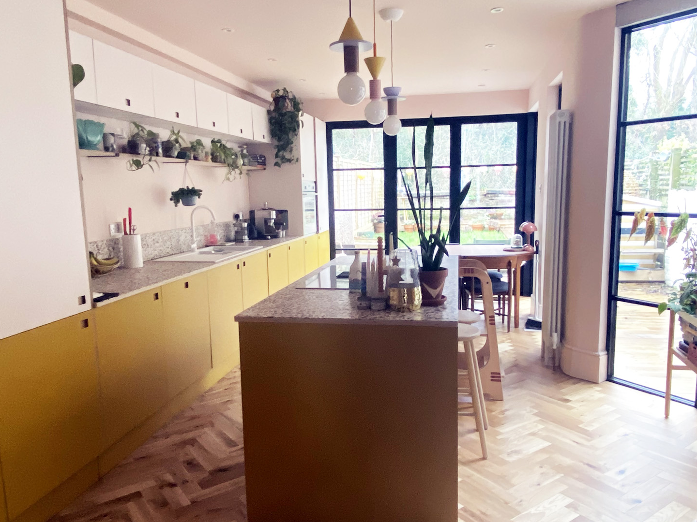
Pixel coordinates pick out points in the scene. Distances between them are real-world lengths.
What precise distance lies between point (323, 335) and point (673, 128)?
2.60 m

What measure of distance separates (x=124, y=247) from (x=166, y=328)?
29.9 inches

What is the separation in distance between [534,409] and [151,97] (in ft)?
10.7

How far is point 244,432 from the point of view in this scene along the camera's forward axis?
2.05 meters

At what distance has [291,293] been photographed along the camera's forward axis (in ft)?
8.05

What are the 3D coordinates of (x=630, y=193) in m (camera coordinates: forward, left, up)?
(3.21, -1.90, 0.46)

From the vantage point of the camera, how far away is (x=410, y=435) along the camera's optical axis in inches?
75.9

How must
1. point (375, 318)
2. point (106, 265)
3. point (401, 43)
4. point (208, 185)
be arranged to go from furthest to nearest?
point (208, 185), point (401, 43), point (106, 265), point (375, 318)

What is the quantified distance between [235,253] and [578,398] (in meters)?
2.81

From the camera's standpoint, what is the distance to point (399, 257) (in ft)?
8.91

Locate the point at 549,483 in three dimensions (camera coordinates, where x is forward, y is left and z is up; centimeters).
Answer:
(227, -95, -105)

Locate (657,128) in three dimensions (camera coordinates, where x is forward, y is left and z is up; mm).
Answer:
(3034, -1970, 847)

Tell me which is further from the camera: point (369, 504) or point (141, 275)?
point (141, 275)

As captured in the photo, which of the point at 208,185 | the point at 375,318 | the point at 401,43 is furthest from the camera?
the point at 208,185

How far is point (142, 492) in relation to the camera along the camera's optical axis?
92.6 inches

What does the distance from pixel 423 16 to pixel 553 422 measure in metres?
2.76

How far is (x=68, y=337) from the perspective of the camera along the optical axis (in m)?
2.20

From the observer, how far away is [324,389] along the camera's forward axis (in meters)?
1.98

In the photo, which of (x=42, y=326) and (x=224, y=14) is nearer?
(x=42, y=326)

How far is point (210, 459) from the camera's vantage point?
2.62 m

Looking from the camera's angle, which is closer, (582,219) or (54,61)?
(54,61)

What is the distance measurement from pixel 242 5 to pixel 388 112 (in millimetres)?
1249

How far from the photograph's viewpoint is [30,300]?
2.01 metres
